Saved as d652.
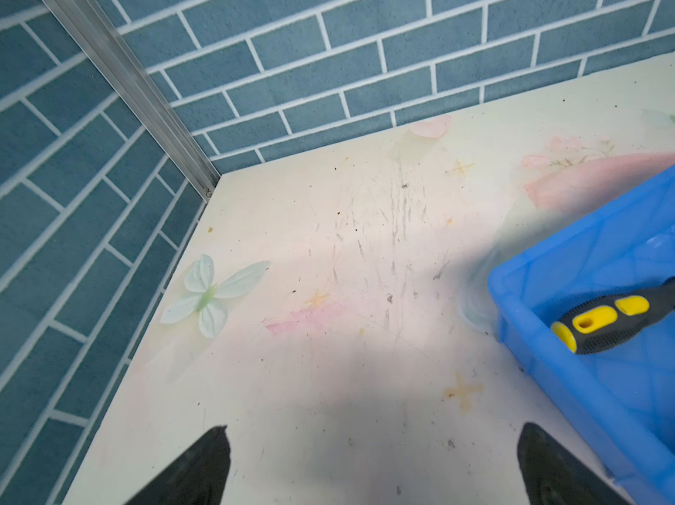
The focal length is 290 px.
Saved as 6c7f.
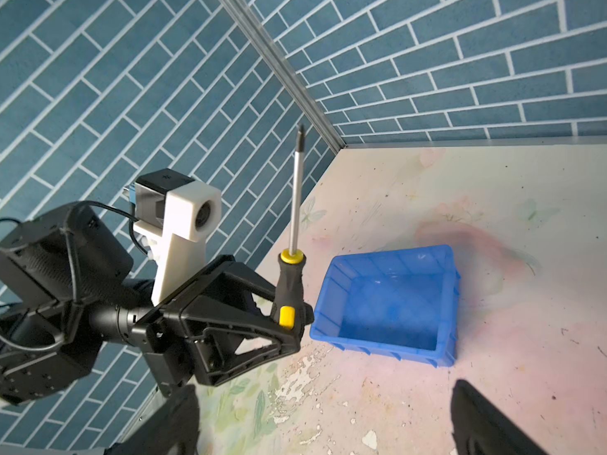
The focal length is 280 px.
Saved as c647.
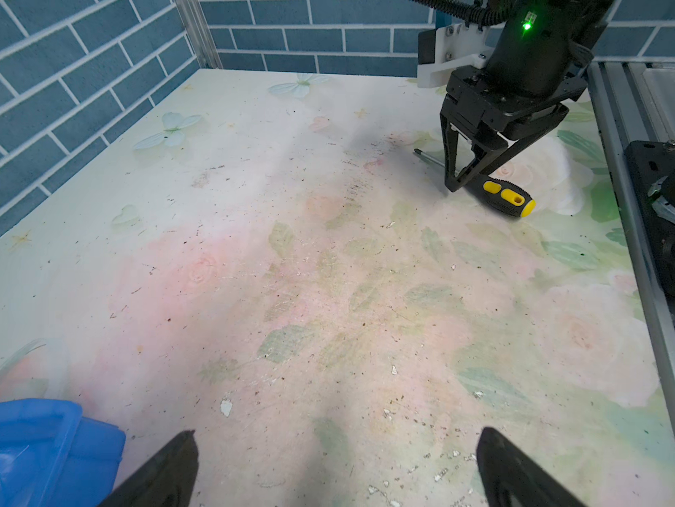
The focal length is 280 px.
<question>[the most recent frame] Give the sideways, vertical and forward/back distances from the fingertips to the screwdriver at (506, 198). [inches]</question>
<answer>right by 7 inches, then up by 1 inch, then forward by 9 inches</answer>
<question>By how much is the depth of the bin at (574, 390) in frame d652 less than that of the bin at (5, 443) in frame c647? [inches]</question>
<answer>4 inches</answer>
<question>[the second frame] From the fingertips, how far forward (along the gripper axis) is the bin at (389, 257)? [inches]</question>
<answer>12 inches</answer>
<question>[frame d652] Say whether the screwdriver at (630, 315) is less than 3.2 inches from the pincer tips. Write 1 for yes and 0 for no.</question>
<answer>0</answer>
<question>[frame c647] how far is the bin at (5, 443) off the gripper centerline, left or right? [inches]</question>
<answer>left by 10 inches</answer>
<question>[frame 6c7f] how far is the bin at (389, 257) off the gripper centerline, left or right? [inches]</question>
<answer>right by 4 inches</answer>
